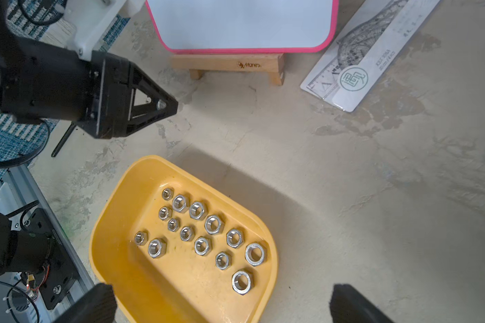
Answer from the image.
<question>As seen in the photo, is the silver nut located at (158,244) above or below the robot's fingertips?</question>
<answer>Above.</answer>
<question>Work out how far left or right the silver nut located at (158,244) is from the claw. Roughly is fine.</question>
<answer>Left by 98 mm.</answer>
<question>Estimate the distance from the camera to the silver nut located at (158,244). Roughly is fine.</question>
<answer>352 mm.</answer>
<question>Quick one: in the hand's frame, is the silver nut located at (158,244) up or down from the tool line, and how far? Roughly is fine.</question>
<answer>Down by 166 mm.</answer>
